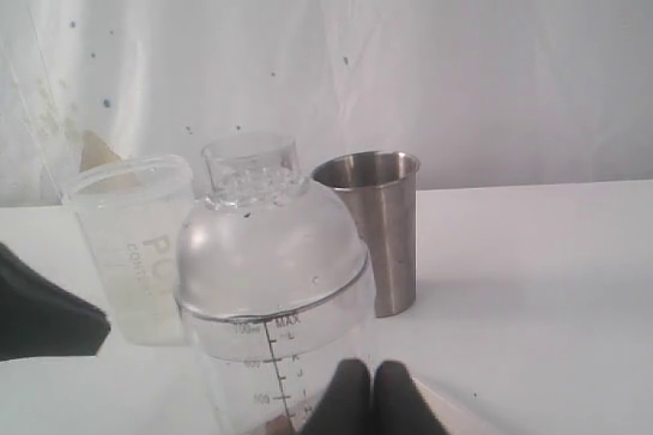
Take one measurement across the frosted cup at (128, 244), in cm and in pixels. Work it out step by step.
Actual span ≈ 15.4 cm
Edges: (128, 161), (128, 339)
Span in the image = 339 - 161 = 178 px
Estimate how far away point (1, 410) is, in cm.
46.3
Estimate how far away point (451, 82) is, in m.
0.72
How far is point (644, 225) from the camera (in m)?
0.59
